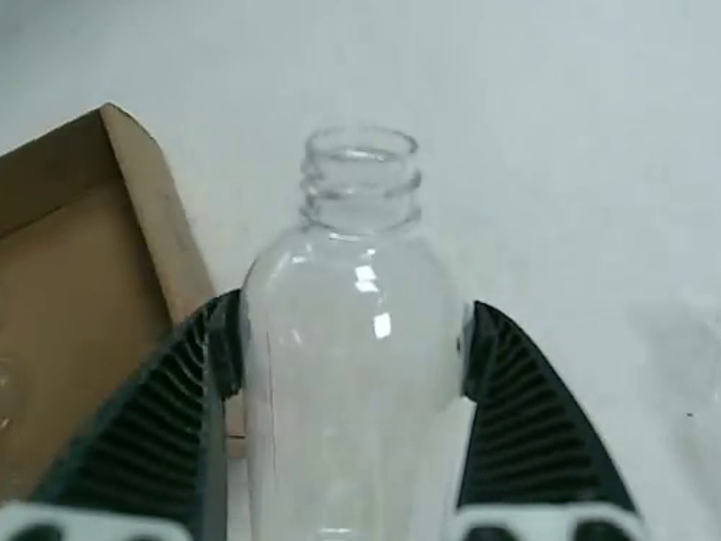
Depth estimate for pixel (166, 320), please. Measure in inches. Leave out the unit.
12.1
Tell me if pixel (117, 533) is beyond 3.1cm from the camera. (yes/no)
Yes
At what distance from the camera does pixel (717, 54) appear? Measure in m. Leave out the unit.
0.292
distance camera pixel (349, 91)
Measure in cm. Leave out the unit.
32.6
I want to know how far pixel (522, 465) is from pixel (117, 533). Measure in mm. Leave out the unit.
53
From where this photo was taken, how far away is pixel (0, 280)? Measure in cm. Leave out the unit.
33.2
